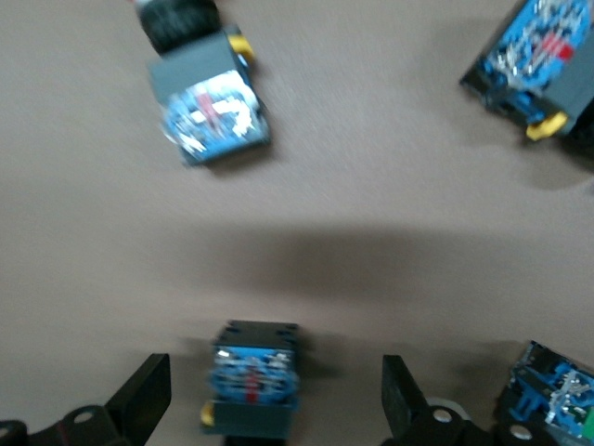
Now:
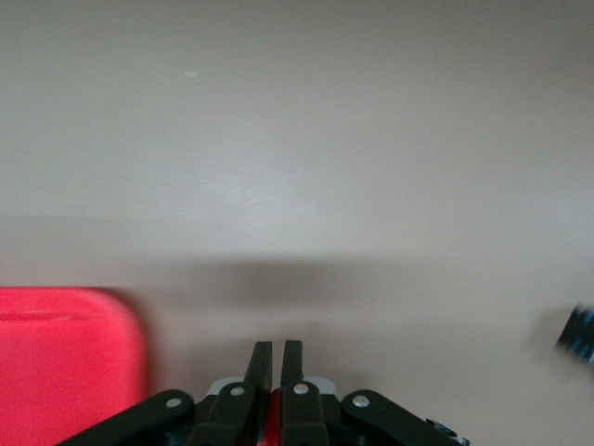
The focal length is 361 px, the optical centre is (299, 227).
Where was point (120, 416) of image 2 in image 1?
on the gripper
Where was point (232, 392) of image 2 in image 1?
on the gripper
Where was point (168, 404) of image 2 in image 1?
on the gripper
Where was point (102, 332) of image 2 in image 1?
out of view
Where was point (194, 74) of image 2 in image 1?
out of view
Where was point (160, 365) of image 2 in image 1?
out of view
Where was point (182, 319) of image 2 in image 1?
out of view
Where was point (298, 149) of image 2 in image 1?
out of view
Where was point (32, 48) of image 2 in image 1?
out of view
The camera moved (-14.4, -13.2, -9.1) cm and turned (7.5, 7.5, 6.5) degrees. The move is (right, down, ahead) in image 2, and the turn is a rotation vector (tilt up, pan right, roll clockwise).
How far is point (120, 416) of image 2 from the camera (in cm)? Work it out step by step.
Same point in image 1: it moves with the camera, so can't triangulate
Estimated depth ≈ 10.3 cm
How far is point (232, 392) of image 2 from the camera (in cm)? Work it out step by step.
Same point in image 1: it moves with the camera, so can't triangulate
Estimated depth ≈ 11.6 cm
